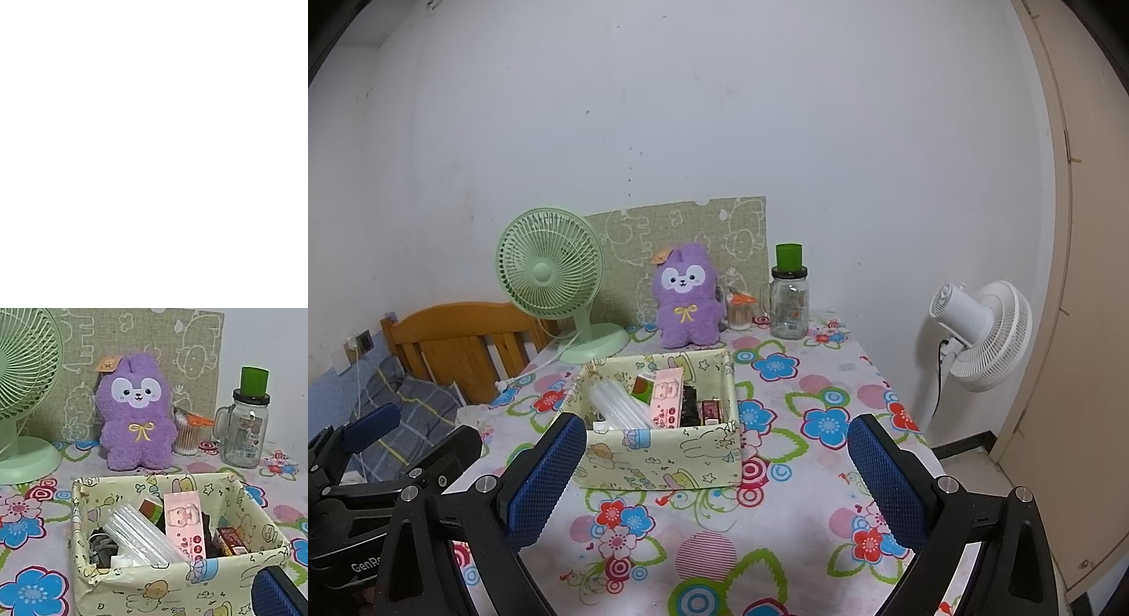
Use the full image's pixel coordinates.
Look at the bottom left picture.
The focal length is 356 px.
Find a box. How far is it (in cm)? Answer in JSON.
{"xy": [180, 598], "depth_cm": 28.3}
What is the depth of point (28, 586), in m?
0.375
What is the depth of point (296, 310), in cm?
65.2
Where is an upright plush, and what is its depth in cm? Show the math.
Location: (137, 421)
Edge pixels: (101, 418), (173, 408)
Span in pixels = sqrt((173 - 101)^2 + (418 - 408)^2) = 73 px
Physical span: about 13.7 cm
Depth = focal length * physical span / span in pixels = 356 * 13.7 / 73 = 66.8 cm
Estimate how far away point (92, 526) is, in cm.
41.7
